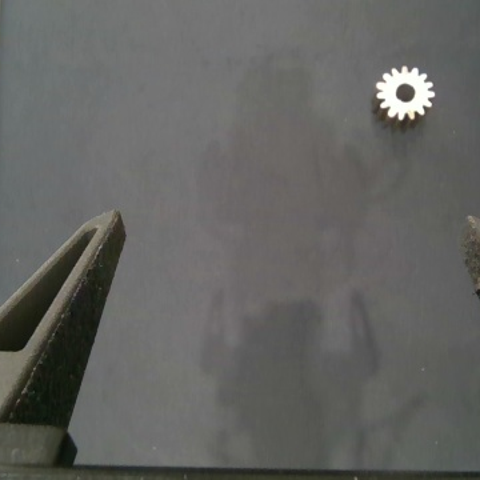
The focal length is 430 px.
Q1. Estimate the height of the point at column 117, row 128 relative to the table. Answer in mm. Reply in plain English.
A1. Its height is 0 mm.

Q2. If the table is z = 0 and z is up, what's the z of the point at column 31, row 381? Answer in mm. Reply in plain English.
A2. Its height is 276 mm.

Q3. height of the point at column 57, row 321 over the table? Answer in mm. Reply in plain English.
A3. Its height is 266 mm.

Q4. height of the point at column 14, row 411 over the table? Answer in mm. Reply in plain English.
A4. Its height is 280 mm.

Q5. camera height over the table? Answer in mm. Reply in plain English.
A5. It's 346 mm up.

